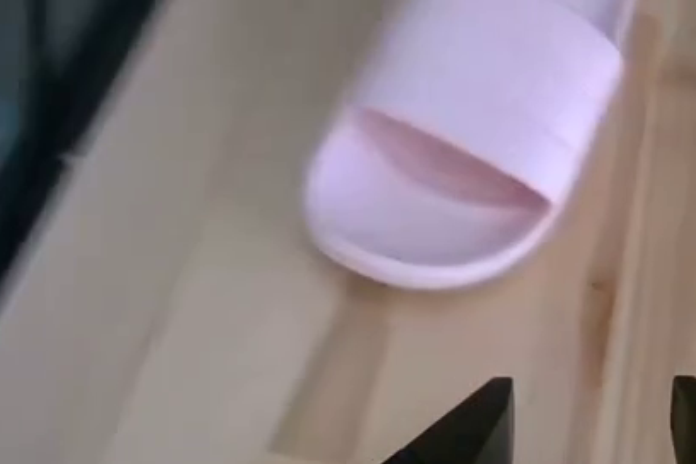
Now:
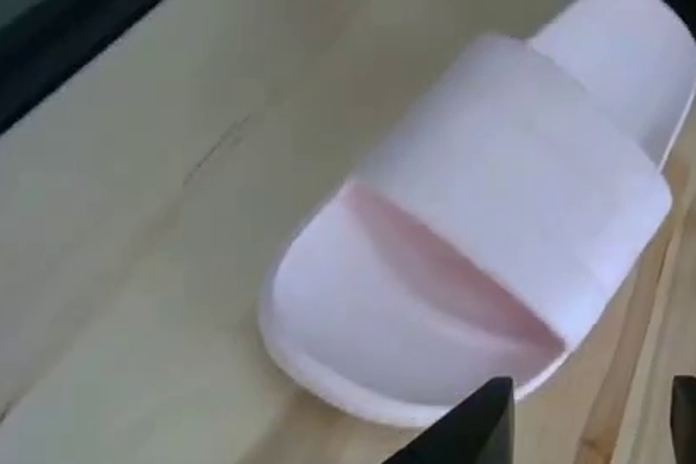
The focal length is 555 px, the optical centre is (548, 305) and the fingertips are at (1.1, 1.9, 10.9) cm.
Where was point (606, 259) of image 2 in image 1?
[570, 123]
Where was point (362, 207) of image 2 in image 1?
[366, 124]
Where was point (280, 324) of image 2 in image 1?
[321, 225]
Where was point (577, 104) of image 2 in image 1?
[525, 7]
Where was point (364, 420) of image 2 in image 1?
[402, 288]
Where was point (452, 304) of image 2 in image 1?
[457, 190]
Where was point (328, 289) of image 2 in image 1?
[354, 193]
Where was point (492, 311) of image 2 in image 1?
[485, 186]
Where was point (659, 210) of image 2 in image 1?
[607, 75]
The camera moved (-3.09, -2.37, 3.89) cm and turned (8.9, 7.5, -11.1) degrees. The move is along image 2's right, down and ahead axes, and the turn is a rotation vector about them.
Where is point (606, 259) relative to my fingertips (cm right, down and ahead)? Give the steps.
In image 1: (570, 123)
Lens distortion: small
With the camera's turn undone = (570, 123) rotated by (-8.9, -7.5, 11.1) degrees = (523, 215)
Disparity in x = 523 - 606 = -83 px
Pixels from centre = 523 - 548 = -25 px
Depth = (focal length * move right - pixels from centre * move ahead) / disparity = (555 * (-3.09) - (-25) * 3.89) / (-83) = (-1714.95 - (-97.25)) / (-83) = -1617.7 / (-83) = 19.5 cm
Right of the camera = (x - centre x) * depth / focal length = (606 - 548) * 19.5 / 555 = 2.0 cm
Down from the camera = (y - centre y) * depth / focal length = (259 - 305) * 19.5 / 555 = -1.6 cm
Offset = (right, down, depth) - fingertips = (2.0, -1.6, 19.5) - (1.1, 1.9, 10.9) = (0.9, -3.5, 8.6) cm
Between the fingers? no
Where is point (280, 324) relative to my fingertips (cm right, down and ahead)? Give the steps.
In image 1: (321, 225)
Lens distortion: small
With the camera's turn undone = (321, 225) rotated by (-8.9, -7.5, 11.1) degrees = (249, 258)
Disparity in y = 258 - 324 = -66 px
Pixels from centre = 258 - 305 = -47 px
Depth = (focal length * move down - pixels from centre * move ahead) / disparity = (555 * (-2.37) - (-47) * 3.89) / (-66) = (-1315.35 - (-182.83)) / (-66) = -1132.52 / (-66) = 17.2 cm
Right of the camera = (x - centre x) * depth / focal length = (280 - 548) * 17.2 / 555 = -8.3 cm
Down from the camera = (y - centre y) * depth / focal length = (324 - 305) * 17.2 / 555 = 0.6 cm
Offset = (right, down, depth) - fingertips = (-8.3, 0.6, 17.2) - (1.1, 1.9, 10.9) = (-9.4, -1.3, 6.3) cm
Between the fingers? no
